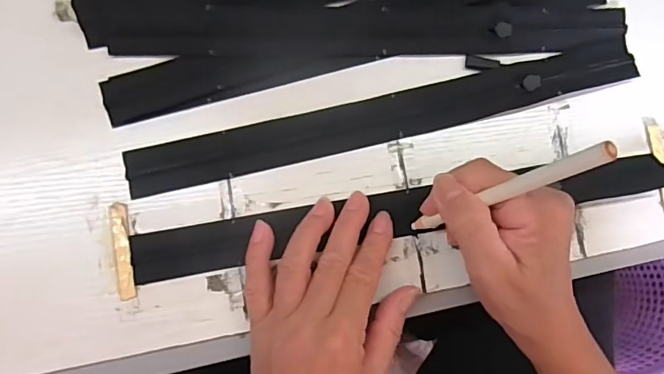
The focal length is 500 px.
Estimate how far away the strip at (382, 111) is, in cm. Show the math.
Edge pixels: (126, 176), (632, 59)
Actual size ≈ 34.9 cm
Size in pixels = √((632 - 126)² + (176 - 59)²) = 519 px
Distance = focal length · actual size / size in pixels = 500 · 34.9 / 519 = 33.6 cm
